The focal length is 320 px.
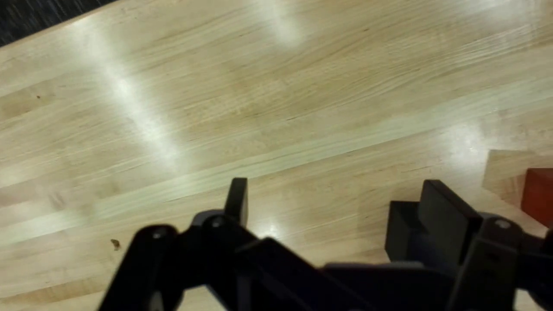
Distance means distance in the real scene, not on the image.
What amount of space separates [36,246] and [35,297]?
0.311ft

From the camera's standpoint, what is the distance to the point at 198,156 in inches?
15.32

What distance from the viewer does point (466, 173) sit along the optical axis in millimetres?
363

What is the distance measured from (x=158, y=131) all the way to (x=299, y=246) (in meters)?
0.23

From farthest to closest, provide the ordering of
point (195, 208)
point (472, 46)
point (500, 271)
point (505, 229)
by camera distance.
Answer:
point (195, 208), point (472, 46), point (505, 229), point (500, 271)

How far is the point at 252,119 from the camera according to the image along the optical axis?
369 millimetres

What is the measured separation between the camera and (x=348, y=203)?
0.39 m

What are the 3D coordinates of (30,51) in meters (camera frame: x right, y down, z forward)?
(-0.289, -0.123, 0.371)

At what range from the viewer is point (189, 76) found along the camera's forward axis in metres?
0.36

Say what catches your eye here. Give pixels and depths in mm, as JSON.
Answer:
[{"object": "bare wooden table", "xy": [259, 99], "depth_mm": 361}, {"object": "red cube", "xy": [538, 194], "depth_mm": 337}, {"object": "black cube", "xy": [399, 230], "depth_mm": 344}]

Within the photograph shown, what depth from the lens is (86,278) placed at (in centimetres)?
46.2

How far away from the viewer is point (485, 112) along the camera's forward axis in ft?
1.12

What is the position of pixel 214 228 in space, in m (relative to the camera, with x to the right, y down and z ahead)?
(-0.022, 0.025, 0.109)

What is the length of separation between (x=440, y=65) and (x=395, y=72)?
46 mm

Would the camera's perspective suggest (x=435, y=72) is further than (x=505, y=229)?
Yes

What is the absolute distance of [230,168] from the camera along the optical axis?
0.39m

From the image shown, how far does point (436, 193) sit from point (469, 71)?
25.1 cm

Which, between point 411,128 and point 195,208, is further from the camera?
point 195,208
